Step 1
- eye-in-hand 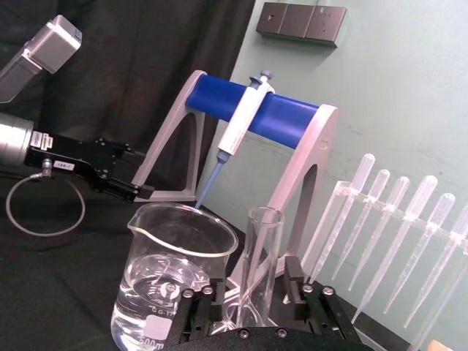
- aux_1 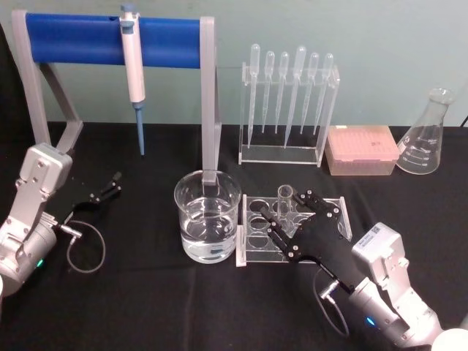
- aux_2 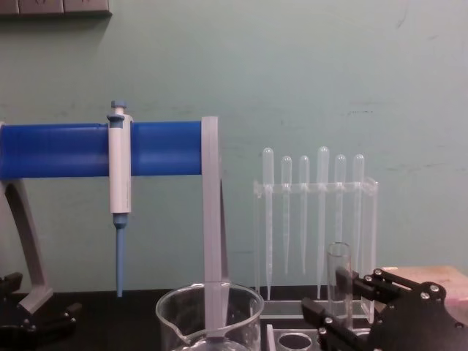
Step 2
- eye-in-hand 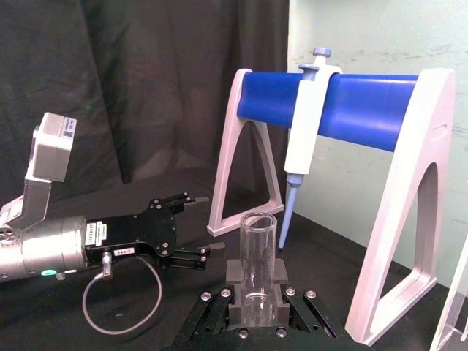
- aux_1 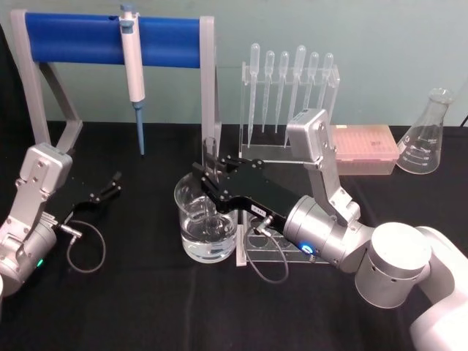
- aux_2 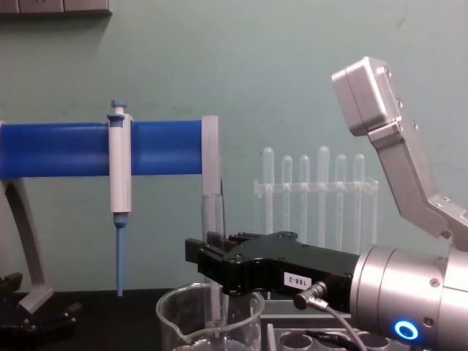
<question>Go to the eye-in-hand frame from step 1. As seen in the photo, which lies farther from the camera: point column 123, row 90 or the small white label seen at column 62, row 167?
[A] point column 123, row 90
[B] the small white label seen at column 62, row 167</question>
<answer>[A]</answer>
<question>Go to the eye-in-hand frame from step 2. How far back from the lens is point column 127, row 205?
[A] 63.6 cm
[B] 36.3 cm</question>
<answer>[A]</answer>
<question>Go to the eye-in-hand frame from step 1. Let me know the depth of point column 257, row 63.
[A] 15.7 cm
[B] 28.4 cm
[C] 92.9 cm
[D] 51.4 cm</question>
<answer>[C]</answer>
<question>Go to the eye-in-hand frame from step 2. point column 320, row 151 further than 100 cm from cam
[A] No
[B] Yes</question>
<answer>[A]</answer>
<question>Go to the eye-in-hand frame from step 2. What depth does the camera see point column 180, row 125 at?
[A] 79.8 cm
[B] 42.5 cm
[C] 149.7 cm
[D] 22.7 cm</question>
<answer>[A]</answer>
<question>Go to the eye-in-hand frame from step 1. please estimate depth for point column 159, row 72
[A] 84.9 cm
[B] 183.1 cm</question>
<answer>[A]</answer>
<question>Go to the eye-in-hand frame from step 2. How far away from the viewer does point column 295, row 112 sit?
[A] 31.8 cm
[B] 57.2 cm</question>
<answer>[A]</answer>
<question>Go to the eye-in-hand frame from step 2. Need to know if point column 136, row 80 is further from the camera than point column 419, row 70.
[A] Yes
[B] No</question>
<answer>[A]</answer>
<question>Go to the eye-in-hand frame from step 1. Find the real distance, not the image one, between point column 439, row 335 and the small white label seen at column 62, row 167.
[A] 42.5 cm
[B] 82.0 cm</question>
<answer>[B]</answer>
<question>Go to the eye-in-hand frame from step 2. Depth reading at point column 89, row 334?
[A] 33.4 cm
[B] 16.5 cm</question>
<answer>[A]</answer>
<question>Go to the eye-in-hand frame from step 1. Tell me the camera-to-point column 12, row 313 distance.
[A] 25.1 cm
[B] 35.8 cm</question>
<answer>[A]</answer>
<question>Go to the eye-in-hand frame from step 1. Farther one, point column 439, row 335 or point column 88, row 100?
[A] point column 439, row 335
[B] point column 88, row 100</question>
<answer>[B]</answer>
